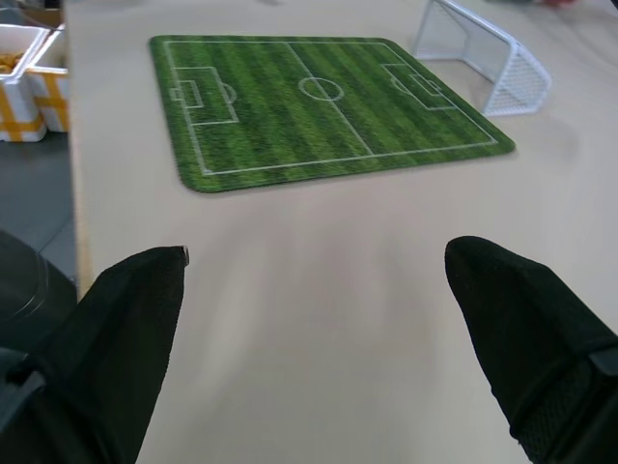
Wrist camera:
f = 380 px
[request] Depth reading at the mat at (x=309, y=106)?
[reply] 26.4 centimetres
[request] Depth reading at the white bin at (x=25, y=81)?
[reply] 121.1 centimetres
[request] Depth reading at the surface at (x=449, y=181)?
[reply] 22.7 centimetres
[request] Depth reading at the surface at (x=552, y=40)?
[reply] 46.7 centimetres
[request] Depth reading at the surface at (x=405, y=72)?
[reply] 32.9 centimetres
